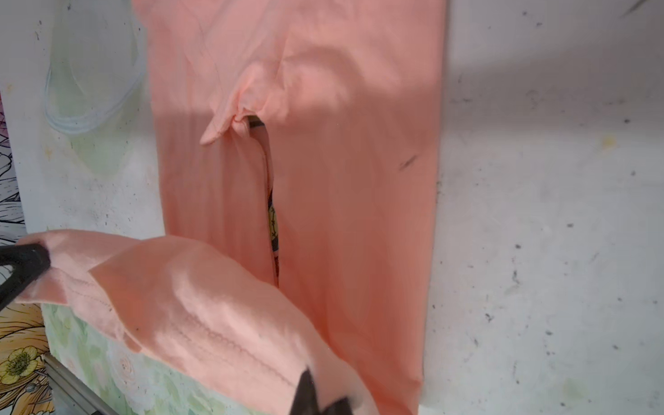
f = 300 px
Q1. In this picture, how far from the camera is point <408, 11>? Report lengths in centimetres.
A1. 16.3

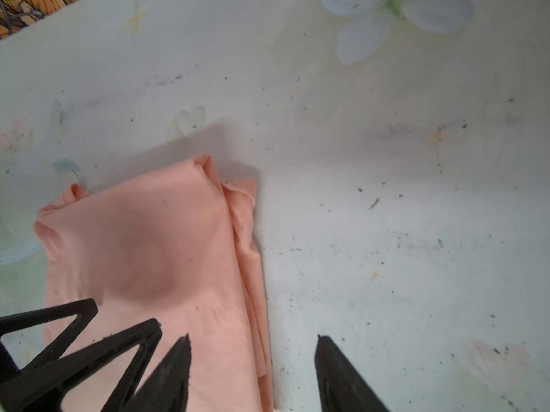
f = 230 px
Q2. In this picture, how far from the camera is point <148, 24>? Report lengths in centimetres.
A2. 24.9

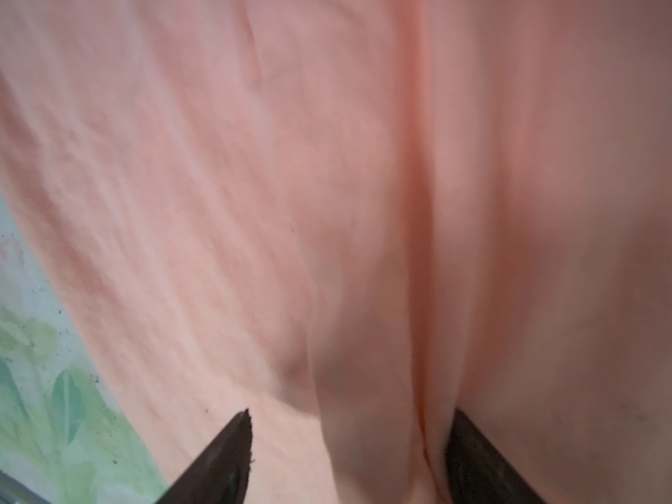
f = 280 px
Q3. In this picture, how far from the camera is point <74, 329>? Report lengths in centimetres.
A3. 14.8

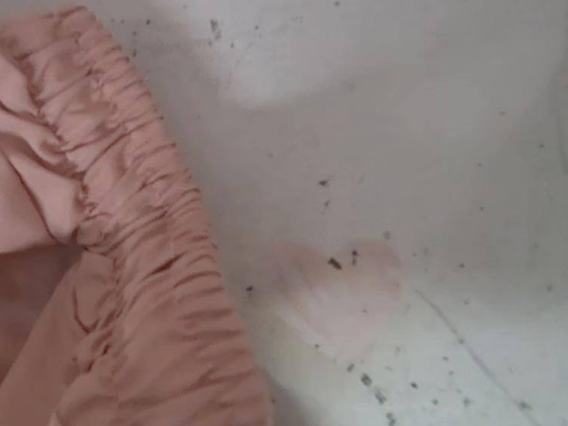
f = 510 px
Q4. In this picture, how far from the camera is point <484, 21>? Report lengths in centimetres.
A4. 15.6

